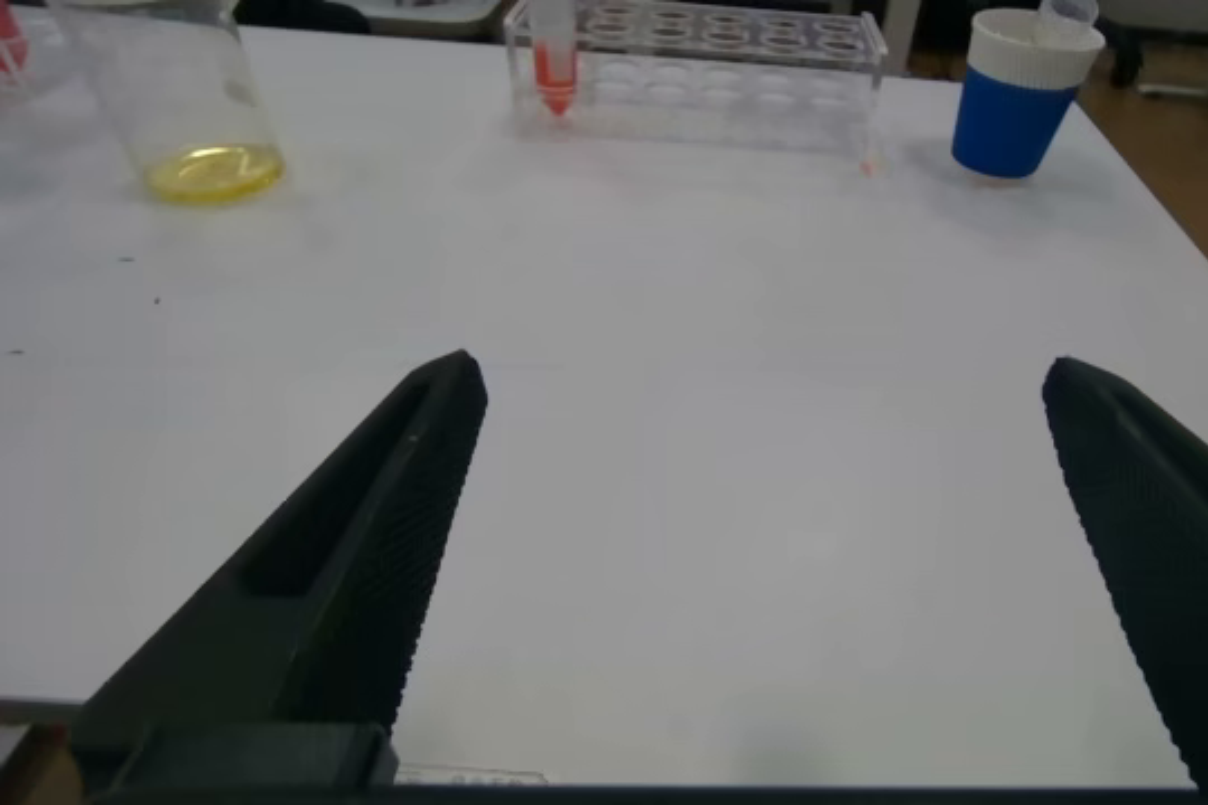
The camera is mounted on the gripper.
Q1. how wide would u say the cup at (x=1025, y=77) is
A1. 0.064 meters

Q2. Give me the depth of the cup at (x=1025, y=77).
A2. 0.429 meters

